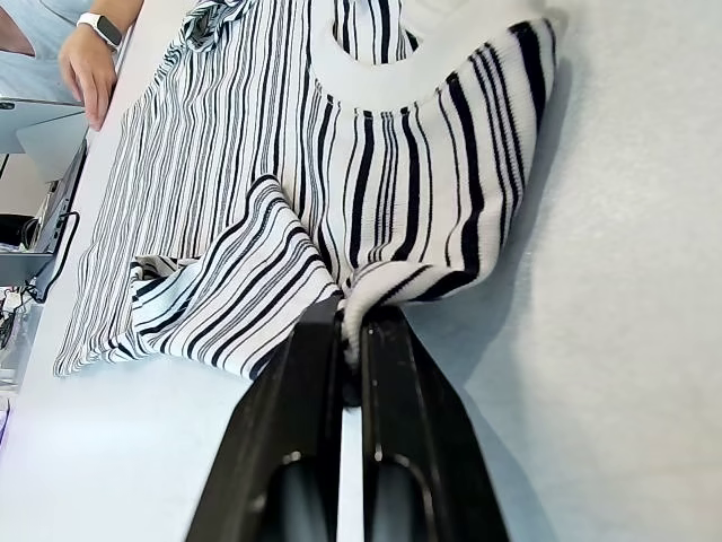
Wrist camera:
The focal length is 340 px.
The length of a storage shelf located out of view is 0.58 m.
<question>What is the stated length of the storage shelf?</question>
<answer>0.58 m</answer>
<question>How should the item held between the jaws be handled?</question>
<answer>It should be gripped gently and moved slowly so that the material is neither stretched nor snagged.</answer>
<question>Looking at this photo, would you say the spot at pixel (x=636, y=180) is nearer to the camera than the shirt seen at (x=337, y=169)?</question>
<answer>yes</answer>
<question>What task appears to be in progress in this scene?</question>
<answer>Handling or folding a garment</answer>
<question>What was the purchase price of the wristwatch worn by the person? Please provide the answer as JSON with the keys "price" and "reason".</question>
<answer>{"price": null, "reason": "The purchase price cannot be determined from the photo."}</answer>
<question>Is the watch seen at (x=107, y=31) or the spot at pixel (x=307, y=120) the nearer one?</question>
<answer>the spot at pixel (x=307, y=120)</answer>
